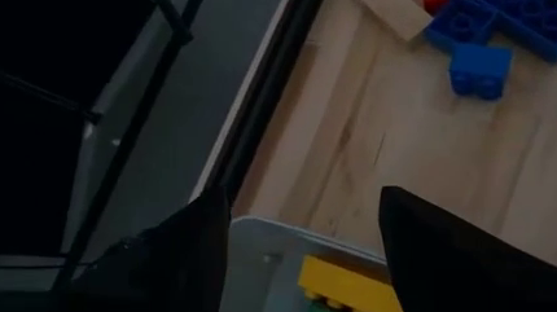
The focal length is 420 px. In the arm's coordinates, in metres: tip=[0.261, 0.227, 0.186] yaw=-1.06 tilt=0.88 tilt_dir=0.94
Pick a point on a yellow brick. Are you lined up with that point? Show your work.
Yellow brick: at (351, 293)
Where the gripper would land, going straight down: (426, 273)
Gap right in the picture ≈ -0.038 m
Gap up in the picture ≈ -0.012 m
Picture right, in the arm's axes = (cos(yaw), sin(yaw)) = (cos(-1.06), sin(-1.06)) = (0.489, -0.872)
Picture up, in the arm's axes = (-sin(yaw), cos(yaw)) = (0.872, 0.489)
Move = gap right × picture right + gap up × picture up = -0.038 × (0.489, -0.872) + (-0.012) × (0.872, 0.489) = (-0.029, 0.027) m
Target = tip + move = (0.261, 0.227) + (-0.029, 0.027) = (0.232, 0.254) m
Distance to move = √((-0.029)² + 0.027²) = 0.040 m
Lined up (within 0.02 m)? 0.040 ≥ 0.02, so no
